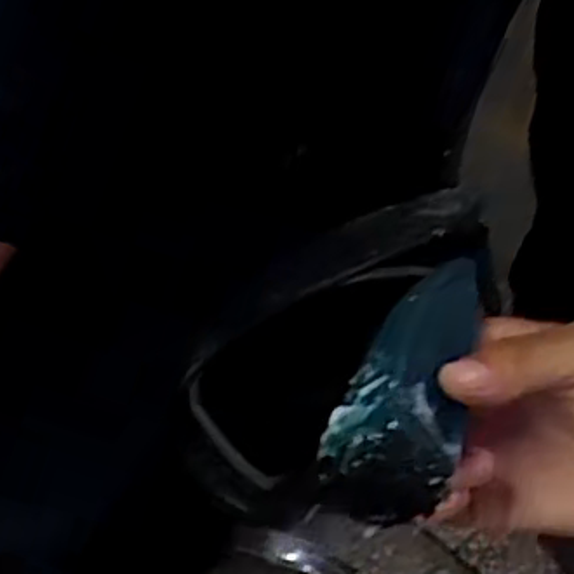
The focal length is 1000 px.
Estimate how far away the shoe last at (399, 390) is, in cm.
33.0
